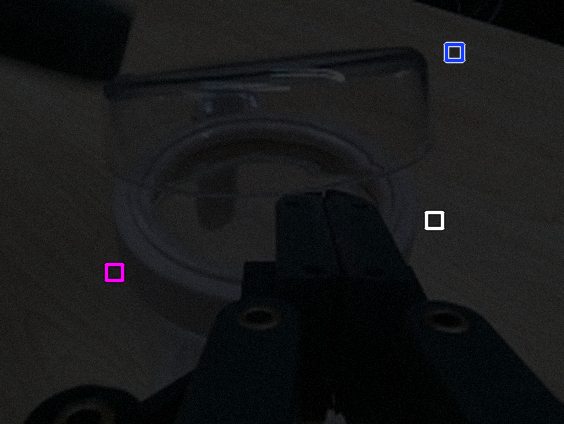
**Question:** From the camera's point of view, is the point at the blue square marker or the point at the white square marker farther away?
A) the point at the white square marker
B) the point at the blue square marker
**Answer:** B)

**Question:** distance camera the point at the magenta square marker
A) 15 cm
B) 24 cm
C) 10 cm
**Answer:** B)

